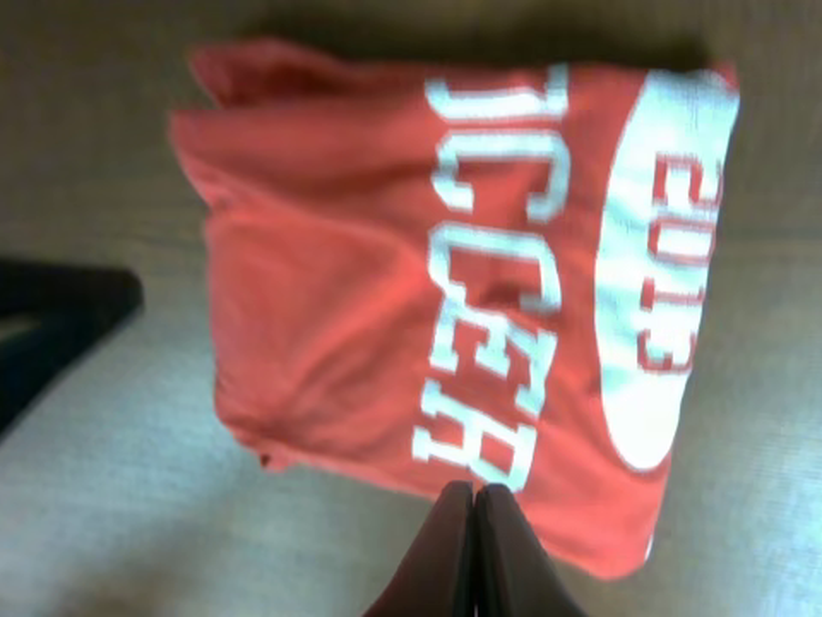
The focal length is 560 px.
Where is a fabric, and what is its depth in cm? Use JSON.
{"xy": [466, 211], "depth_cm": 19.6}
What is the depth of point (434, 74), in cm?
20.0
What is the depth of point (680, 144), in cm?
17.0
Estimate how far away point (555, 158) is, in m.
0.179
